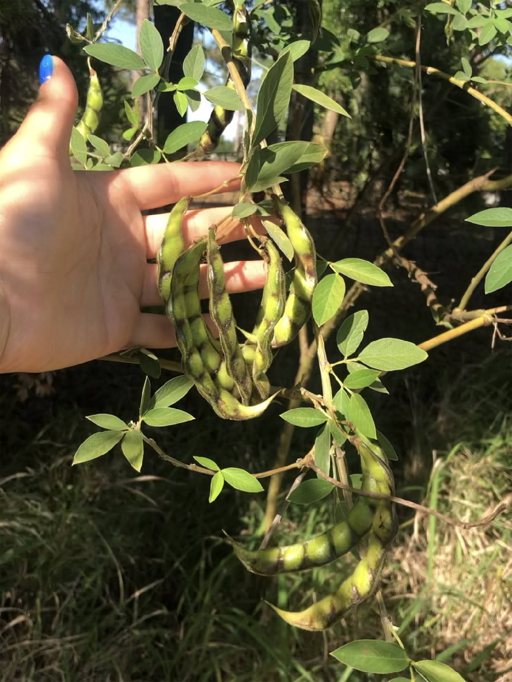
lens-to-pigeon pea pod at x=363, y=569 distance - 35.0 centimeters
viewer distance to the green seed pod at x=201, y=339 - 38.2 centimeters
front-most of the thin twig at x=421, y=109, the mottled pod at x=225, y=320 - The mottled pod
the spot at x=128, y=320 or the cluster of pods at x=224, y=352 in front - The cluster of pods at x=224, y=352
the spot at x=412, y=6 depth (from camera) - 49.2 centimeters
measured distance the mottled pod at x=225, y=320 to the spot at x=107, y=167 - 14.1 centimeters
further back: the spot at x=107, y=167 or the spot at x=275, y=18 - The spot at x=275, y=18
